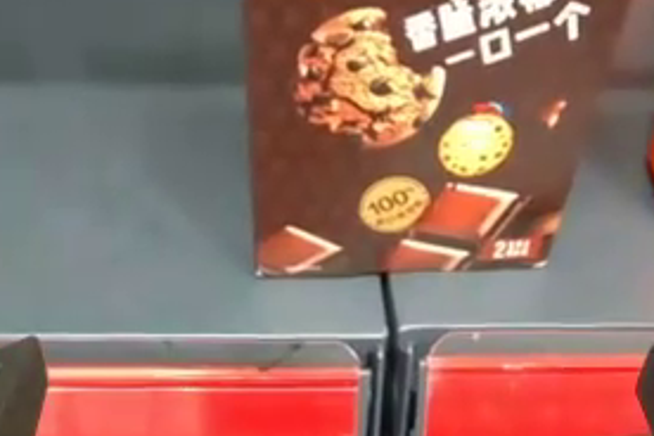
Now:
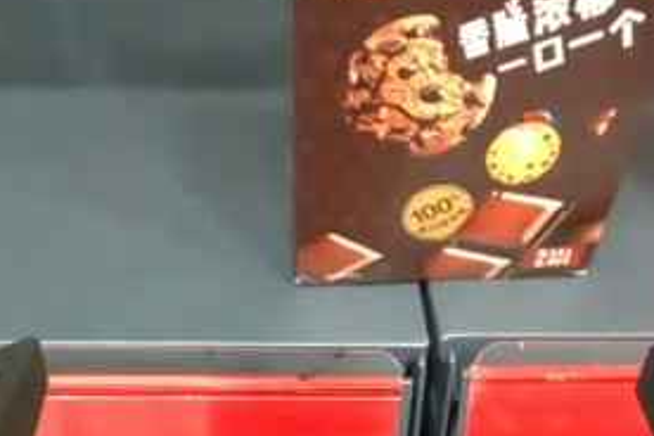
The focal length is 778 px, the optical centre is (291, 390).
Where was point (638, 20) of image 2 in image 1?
[583, 12]
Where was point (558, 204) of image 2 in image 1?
[513, 196]
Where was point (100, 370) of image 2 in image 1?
[62, 363]
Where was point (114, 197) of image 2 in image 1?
[81, 192]
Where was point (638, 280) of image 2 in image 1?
[597, 272]
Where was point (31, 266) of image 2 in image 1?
out of view
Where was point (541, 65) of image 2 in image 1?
[489, 57]
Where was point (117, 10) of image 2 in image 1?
[89, 7]
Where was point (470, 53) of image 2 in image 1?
[417, 45]
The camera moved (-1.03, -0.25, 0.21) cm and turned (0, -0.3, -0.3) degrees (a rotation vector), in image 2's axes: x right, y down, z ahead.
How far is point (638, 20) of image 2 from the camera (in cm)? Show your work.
In image 1: (583, 12)
Lens distortion: small
With the camera's turn undone = (583, 12) rotated by (0, 0.3, 0.3) degrees = (590, 13)
Disparity in x = 590 - 638 = -48 px
Pixels from centre = 590 - 291 = 299 px
Depth = (focal length * move right - pixels from centre * move ahead) / disparity = (778 * (-1.03) - 299 * 0.21) / (-48) = (-801.34 - 62.79) / (-48) = -864.13 / (-48) = 18.0 cm
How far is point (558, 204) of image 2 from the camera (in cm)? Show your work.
In image 1: (513, 196)
Lens distortion: small
With the camera's turn undone = (513, 196) rotated by (0, 0.3, 0.3) degrees = (518, 197)
Disparity in x = 518 - 558 = -40 px
Pixels from centre = 518 - 291 = 227 px
Depth = (focal length * move right - pixels from centre * move ahead) / disparity = (778 * (-1.03) - 227 * 0.21) / (-40) = (-801.34 - 47.67) / (-40) = -849.01 / (-40) = 21.2 cm
